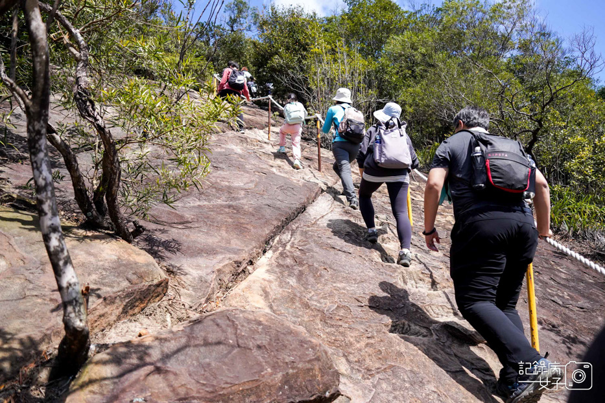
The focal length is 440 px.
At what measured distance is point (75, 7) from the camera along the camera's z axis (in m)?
3.36

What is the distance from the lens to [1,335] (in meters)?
2.17

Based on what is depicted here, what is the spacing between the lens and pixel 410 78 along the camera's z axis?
15234 mm

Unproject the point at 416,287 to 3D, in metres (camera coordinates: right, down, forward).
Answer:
(1.13, 0.85, 4.37)

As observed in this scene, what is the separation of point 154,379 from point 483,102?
10.8 meters

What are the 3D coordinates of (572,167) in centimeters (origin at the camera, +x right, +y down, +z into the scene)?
(520, -65, 852)

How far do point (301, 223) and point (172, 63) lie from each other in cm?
254

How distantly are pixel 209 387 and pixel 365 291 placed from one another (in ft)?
7.10

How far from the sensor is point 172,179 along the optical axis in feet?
12.5

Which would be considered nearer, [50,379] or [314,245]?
[50,379]

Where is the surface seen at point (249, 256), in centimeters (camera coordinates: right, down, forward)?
(-49, 51, 415)

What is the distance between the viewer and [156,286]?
10.1 feet

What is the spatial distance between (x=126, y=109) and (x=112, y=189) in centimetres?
61

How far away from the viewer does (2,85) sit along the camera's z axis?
3.07 metres

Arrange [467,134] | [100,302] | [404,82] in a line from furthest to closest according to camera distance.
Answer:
[404,82], [467,134], [100,302]

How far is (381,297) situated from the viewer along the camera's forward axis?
398 cm

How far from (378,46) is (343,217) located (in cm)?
1329

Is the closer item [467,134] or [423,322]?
[467,134]

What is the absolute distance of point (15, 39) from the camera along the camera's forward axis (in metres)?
1.96

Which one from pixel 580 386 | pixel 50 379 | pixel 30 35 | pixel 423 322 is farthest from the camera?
pixel 423 322

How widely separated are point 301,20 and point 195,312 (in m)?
13.6

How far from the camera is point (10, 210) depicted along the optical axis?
3316 millimetres

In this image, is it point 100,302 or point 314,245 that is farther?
point 314,245
